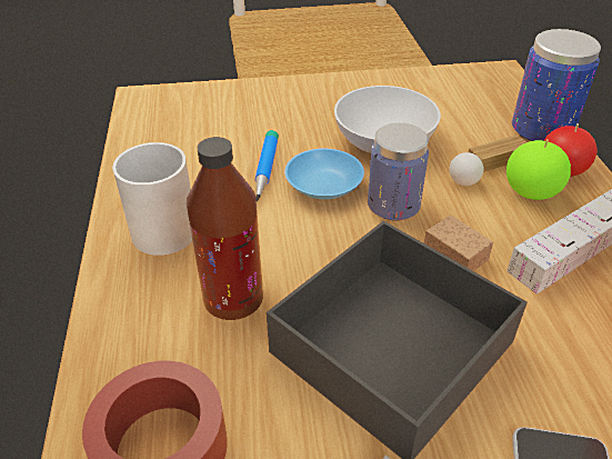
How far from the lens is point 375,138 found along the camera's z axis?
68.8cm

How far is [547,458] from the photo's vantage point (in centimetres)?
50.4

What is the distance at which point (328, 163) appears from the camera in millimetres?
811

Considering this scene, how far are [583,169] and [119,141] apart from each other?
24.89 inches

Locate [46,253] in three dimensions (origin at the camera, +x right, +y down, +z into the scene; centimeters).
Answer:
(-67.5, 6.3, 157.5)

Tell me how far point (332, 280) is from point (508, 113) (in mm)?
472

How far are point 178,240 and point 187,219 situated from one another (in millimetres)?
27

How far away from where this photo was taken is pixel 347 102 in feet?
2.86

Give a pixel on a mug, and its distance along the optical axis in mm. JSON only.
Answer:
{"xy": [157, 200], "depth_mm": 644}

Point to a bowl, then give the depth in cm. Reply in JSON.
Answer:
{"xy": [324, 173], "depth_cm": 80.3}

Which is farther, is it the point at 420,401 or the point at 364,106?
the point at 364,106

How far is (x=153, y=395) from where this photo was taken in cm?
53.3

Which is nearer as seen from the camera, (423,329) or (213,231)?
(213,231)

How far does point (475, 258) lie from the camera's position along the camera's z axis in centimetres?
65.9

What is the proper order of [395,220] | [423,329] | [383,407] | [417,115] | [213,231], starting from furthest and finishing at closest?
[417,115] → [395,220] → [423,329] → [213,231] → [383,407]

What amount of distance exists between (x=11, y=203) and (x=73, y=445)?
54.65 inches

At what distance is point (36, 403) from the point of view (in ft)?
4.09

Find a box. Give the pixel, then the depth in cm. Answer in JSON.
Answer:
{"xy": [579, 237], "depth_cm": 65.9}

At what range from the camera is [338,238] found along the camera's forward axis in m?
0.72

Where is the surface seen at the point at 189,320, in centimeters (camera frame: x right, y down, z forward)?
(-12.0, 9.4, 62.5)
